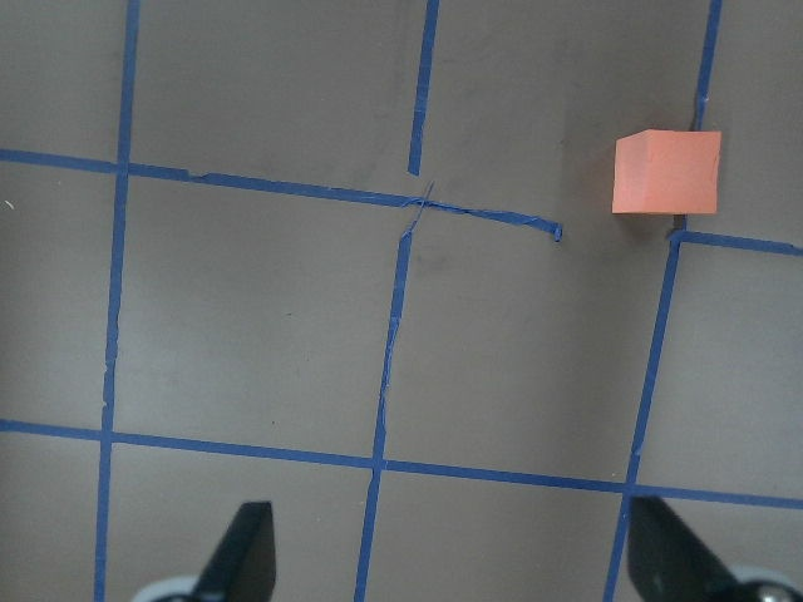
The off-center distance of the orange block from the gripper centerline is 19 centimetres right.
Looking down the gripper's axis, the fingertips are behind the orange block by 30 centimetres.
For the fingers to point right at the orange block, the wrist-cam view says move up.
